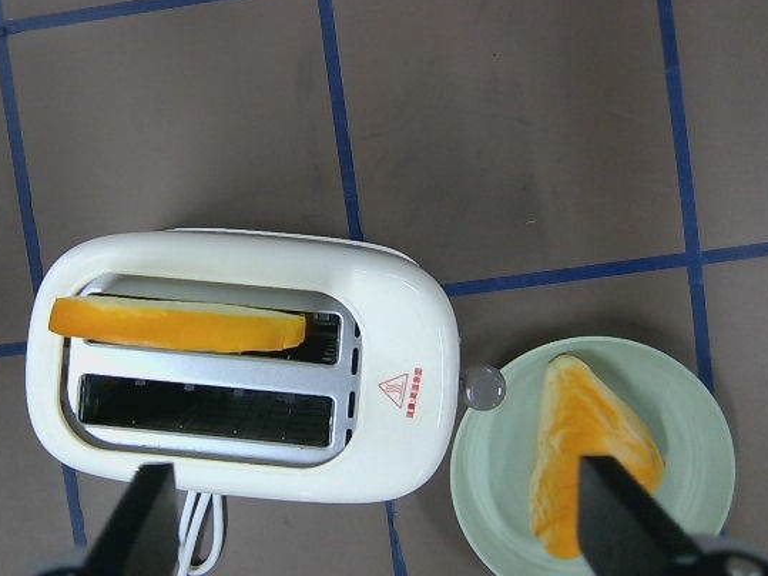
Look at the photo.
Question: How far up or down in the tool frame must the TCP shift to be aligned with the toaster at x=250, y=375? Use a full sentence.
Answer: The TCP, moving up or down in the tool frame to center on the toaster at x=250, y=375, needs to go 33 mm down.

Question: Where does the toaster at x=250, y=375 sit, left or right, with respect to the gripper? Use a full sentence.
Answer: With respect to the fingers, the toaster at x=250, y=375 is located on the left.

